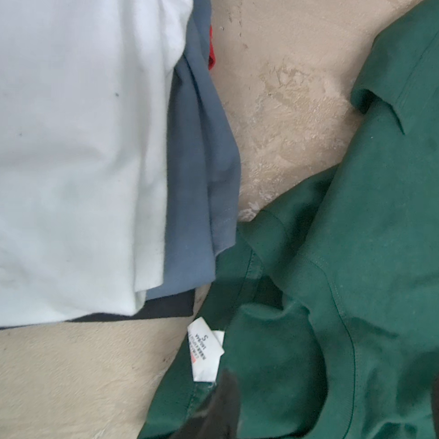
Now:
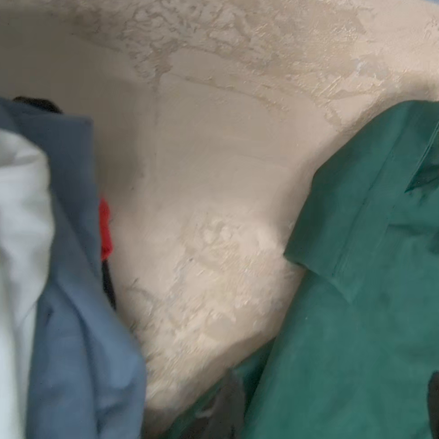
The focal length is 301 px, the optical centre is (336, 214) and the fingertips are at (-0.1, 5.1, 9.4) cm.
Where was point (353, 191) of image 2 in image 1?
[411, 48]
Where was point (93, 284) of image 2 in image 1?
[208, 75]
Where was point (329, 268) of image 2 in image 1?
[392, 99]
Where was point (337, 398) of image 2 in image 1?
[388, 218]
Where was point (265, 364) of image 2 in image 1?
[332, 177]
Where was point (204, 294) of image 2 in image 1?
[280, 124]
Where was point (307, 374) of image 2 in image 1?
[367, 188]
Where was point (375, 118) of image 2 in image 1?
out of view
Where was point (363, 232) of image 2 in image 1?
[419, 81]
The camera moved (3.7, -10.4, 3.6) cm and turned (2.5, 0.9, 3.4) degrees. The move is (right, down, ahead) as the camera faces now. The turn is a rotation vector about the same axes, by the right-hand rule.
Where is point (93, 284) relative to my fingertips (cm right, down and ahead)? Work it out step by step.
In image 1: (208, 75)
Lens distortion: small
Corrected for the turn = (208, 75) rotated by (-2.5, -0.9, -3.4) degrees = (197, 98)
Shift in y = 98 - 284 = -186 px
Pixels from centre = 98 - 214 = -116 px
Depth = (focal length × move down - pixels from centre × move ahead) / shift = (301 × (-10.4) - (-116) × 3.6) / (-186) = (-3130.4 - (-417.6)) / (-186) = -2712.8 / (-186) = 14.6 cm
Right of the camera ≈ -11.8 cm
Down from the camera ≈ 3.2 cm
Offset = (right, down, depth) - fingertips = (-11.8, 3.2, 14.6) - (-0.1, 5.1, 9.4) = (-11.7, -1.9, 5.2) cm
Between the fingers? no
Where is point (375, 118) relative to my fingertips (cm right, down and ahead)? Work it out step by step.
In image 1: out of view, so can't triangulate
Depth by eye ≈ 24.3 cm
Right of the camera ≈ 3.2 cm
Down from the camera ≈ -7.3 cm
Offset = (right, down, depth) - fingertips = (3.2, -7.3, 24.3) - (-0.1, 5.1, 9.4) = (3.3, -12.4, 14.9) cm
Between the fingers? no
